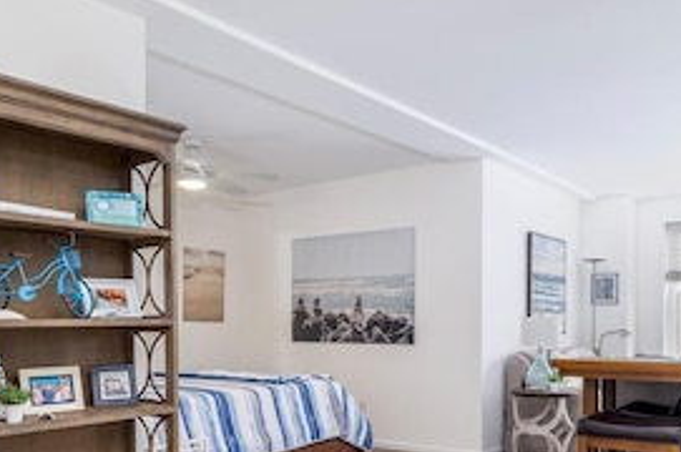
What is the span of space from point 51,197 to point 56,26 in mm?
675

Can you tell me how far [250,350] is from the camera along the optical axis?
7.16 metres

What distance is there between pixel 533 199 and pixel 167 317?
467 cm

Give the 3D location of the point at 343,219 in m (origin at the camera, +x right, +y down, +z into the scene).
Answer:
(0.02, -0.02, 6.68)

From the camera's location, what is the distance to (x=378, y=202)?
254 inches

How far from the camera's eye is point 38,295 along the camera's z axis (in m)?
2.58

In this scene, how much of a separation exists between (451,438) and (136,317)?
12.3 ft

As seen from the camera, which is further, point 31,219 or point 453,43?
point 453,43

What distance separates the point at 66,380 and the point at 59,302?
11.6 inches

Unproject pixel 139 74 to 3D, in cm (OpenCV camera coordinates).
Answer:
(-85, -61, 313)

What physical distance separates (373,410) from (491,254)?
1719mm

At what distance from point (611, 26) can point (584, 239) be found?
14.6ft

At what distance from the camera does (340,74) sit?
13.5ft

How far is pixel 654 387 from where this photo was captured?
3922 mm

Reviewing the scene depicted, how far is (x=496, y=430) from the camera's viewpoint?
5728mm

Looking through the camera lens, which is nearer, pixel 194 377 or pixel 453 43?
pixel 453 43

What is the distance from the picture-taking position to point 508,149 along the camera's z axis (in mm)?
5793

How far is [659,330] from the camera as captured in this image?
727 centimetres

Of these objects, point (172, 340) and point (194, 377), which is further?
point (194, 377)

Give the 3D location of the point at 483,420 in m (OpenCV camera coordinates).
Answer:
(1.16, 1.59, 5.53)

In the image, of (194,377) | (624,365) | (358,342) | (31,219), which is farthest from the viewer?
(358,342)

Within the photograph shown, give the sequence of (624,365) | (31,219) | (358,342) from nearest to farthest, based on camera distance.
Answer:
(31,219), (624,365), (358,342)

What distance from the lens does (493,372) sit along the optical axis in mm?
5759
